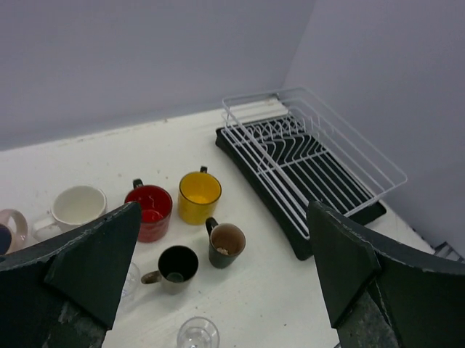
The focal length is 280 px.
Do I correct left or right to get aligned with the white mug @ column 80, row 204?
left
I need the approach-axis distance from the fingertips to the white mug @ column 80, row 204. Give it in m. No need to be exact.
about 0.21 metres
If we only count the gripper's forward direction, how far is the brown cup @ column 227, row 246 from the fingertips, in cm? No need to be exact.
about 19 centimetres
